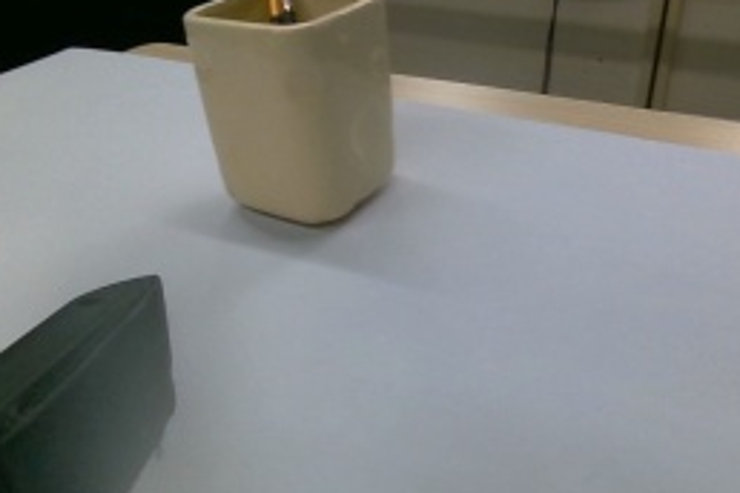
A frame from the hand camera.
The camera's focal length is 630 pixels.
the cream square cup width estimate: 9.8 cm
